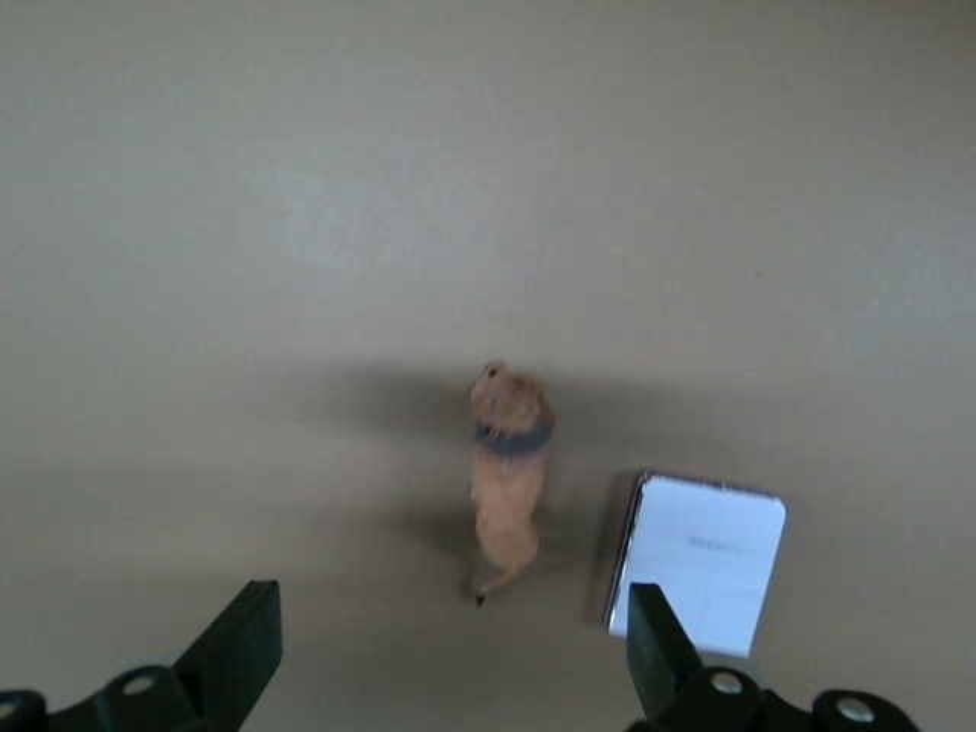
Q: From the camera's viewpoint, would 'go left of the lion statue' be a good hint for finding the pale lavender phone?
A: no
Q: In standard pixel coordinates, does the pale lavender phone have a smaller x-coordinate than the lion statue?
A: no
